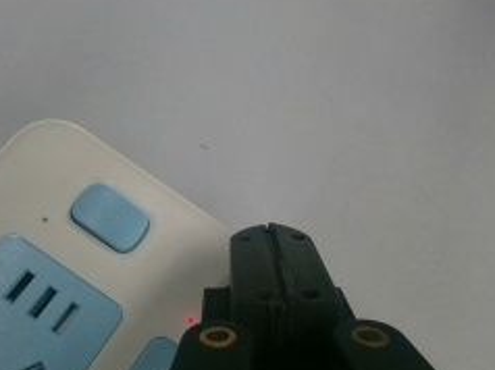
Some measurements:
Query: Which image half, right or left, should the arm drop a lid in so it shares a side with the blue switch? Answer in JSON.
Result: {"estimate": "left"}
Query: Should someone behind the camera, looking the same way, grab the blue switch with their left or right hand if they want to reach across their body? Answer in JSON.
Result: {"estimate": "right"}
